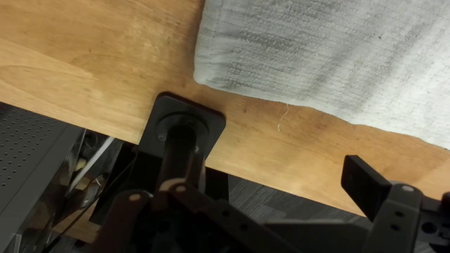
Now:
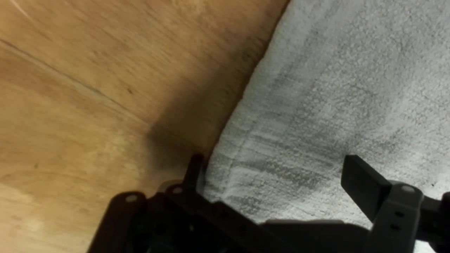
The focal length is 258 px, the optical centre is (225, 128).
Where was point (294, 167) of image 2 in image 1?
[262, 32]
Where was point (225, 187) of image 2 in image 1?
[211, 54]
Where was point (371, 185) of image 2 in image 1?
on the gripper
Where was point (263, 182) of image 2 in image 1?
[241, 48]
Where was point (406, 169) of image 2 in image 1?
[352, 25]
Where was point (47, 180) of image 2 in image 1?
[98, 60]
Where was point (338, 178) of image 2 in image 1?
[297, 39]
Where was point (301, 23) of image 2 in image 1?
out of view
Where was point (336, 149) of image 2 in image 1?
[291, 13]
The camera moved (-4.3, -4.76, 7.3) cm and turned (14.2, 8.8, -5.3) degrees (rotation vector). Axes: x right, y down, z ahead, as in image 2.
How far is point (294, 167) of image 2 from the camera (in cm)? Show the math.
In image 1: (262, 32)
Lens distortion: small
With the camera's turn undone = (262, 32) rotated by (-14.2, -8.8, 5.3) degrees = (226, 102)
Disparity in x = 226 - 294 = -68 px
Pixels from centre = 226 - 225 = 1 px
Depth = (focal length * move right - pixels from centre * move ahead) / disparity = (258 * (-4.3) - 1 * 7.3) / (-68) = (-1109.4 - 7.3) / (-68) = -1116.7 / (-68) = 16.4 cm
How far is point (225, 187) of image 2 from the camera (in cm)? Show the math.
In image 1: (211, 54)
Lens distortion: small
With the camera's turn undone = (211, 54) rotated by (-14.2, -8.8, 5.3) degrees = (176, 116)
Disparity in y = 116 - 187 = -71 px
Pixels from centre = 116 - 128 = -12 px
Depth = (focal length * move down - pixels from centre * move ahead) / disparity = (258 * (-4.76) - (-12) * 7.3) / (-71) = (-1228.08 - (-87.6)) / (-71) = -1140.48 / (-71) = 16.1 cm
